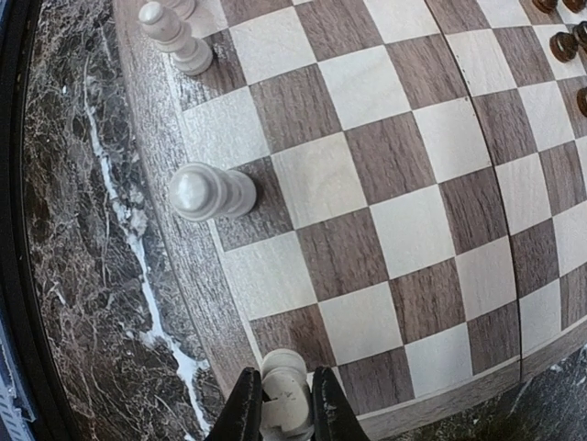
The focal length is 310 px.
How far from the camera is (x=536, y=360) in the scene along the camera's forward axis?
11.3 centimetres

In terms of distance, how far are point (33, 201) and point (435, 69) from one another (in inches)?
9.39

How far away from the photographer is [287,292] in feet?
0.40

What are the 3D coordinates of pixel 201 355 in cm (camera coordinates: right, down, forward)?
(-4.5, 7.2, 15.5)

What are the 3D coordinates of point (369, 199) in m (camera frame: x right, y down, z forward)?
(0.032, -0.008, 0.117)

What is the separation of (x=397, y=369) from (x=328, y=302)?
0.04 m

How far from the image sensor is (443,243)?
115 millimetres

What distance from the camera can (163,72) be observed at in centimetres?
12.2

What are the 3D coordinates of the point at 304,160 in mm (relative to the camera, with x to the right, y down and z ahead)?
(7, -23, 119)

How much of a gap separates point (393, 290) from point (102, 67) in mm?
196

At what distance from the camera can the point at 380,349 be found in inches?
4.76

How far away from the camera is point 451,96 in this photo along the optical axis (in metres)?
0.11

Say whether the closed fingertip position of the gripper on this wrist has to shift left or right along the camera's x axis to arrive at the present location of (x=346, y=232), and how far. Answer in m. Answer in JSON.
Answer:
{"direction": "right", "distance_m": 0.023}

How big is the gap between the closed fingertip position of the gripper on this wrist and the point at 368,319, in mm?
45

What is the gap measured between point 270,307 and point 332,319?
0.03 m

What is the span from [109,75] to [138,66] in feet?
0.15

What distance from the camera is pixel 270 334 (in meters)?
0.12

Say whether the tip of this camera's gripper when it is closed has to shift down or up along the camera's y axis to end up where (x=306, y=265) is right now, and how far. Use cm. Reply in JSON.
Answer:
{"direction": "up", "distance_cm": 3.4}

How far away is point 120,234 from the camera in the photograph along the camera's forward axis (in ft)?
0.51

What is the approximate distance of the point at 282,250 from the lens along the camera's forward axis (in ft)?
0.40

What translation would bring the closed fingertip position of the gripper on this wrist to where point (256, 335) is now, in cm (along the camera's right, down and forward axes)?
(-1.2, -0.4, 3.2)

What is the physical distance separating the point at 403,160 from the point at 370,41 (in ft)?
0.17
